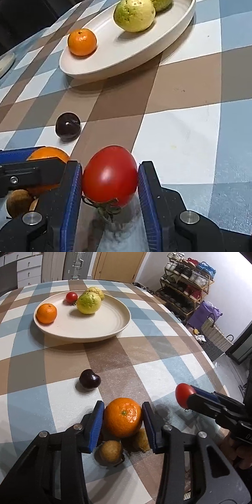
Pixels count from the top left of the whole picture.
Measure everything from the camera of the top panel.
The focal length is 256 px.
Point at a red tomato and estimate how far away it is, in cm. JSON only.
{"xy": [110, 176], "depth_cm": 11.2}
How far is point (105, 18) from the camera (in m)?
0.396
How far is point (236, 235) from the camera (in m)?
0.067
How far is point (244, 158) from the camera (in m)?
0.136
